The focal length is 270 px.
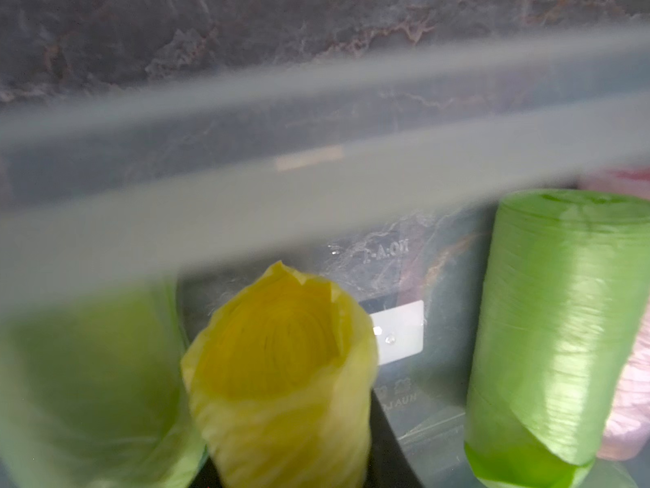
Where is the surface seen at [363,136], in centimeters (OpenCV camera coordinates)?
(1.5, -4.0, 10.8)

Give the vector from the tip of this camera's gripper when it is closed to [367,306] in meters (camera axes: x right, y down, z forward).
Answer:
(0.028, -0.020, 0.041)

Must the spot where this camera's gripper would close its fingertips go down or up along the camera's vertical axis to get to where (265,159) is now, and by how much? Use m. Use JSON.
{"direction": "up", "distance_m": 0.078}

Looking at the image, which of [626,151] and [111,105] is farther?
[626,151]

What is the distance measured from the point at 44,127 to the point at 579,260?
7.40 inches

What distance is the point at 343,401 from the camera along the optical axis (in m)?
0.062

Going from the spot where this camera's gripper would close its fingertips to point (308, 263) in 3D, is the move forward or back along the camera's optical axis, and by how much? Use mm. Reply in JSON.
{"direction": "forward", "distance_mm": 24}

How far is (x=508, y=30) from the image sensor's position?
0.112m

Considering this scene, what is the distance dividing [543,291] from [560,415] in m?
0.054

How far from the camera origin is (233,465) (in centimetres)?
6.0

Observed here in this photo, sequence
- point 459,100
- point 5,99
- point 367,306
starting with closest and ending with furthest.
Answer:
1. point 5,99
2. point 459,100
3. point 367,306

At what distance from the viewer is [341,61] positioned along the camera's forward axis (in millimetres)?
97

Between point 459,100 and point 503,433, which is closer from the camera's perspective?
point 459,100

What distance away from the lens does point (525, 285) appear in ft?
0.404

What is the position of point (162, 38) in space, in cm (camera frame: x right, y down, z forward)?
(-5.1, -6.0, 8.0)

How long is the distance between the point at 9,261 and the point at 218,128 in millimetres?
84

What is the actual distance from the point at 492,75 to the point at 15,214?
0.183m

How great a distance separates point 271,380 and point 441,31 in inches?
4.94

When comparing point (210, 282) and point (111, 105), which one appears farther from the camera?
point (210, 282)

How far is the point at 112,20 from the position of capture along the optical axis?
7.5cm

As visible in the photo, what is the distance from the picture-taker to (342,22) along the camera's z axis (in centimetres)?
9.4

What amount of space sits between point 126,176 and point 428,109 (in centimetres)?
11.6

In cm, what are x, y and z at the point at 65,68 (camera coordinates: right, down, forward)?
(-7.9, -5.0, 7.5)

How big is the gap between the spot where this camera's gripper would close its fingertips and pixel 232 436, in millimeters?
43

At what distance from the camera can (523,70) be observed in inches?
4.68

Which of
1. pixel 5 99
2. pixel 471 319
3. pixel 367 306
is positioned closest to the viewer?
pixel 5 99

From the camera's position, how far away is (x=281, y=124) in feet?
0.320
